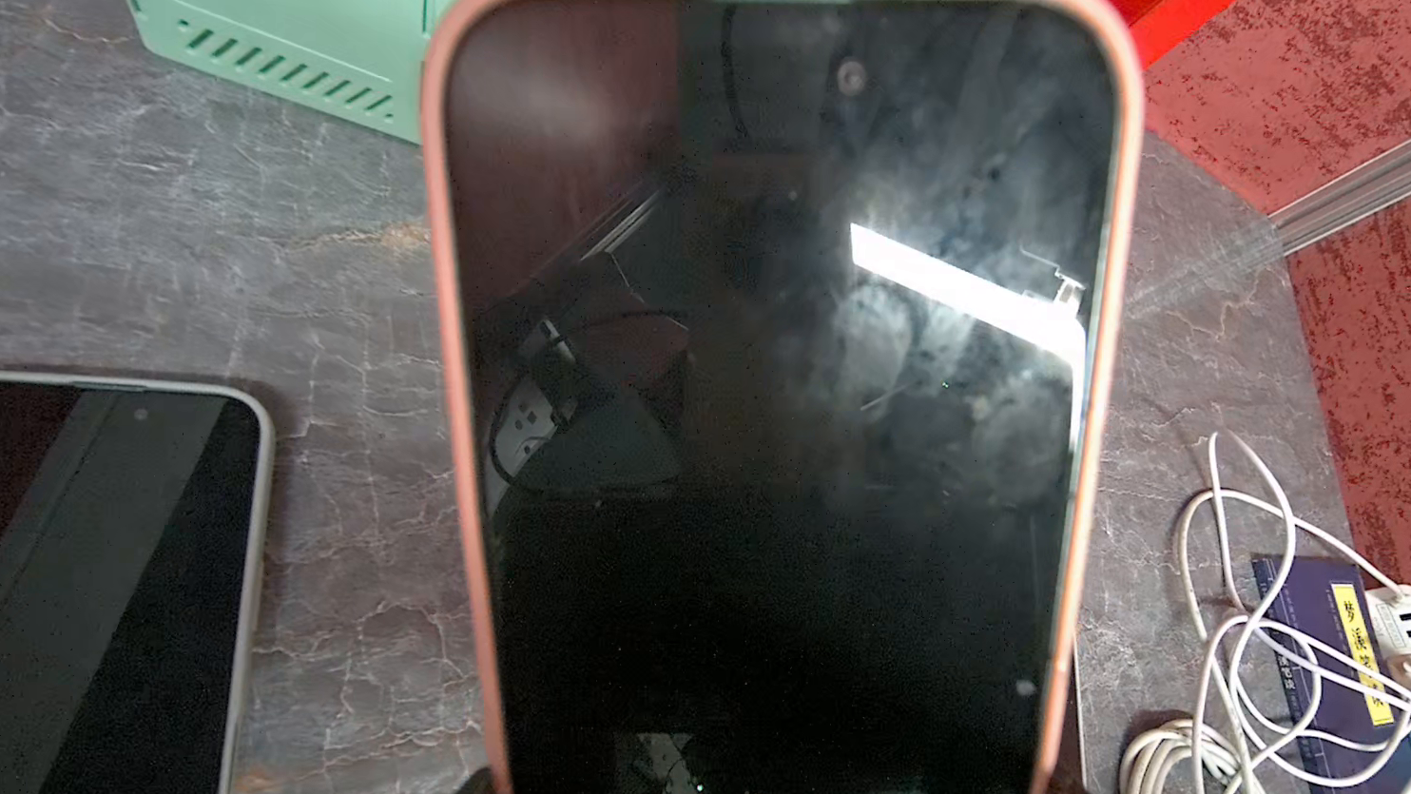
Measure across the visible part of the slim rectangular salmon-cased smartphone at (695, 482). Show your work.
Physical span ≈ 7.7 cm
Edges: (457, 482), (1093, 482)
Span in the image = 1093 - 457 = 636 px
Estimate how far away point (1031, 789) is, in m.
0.085
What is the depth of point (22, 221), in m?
0.186
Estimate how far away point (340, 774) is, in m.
0.183
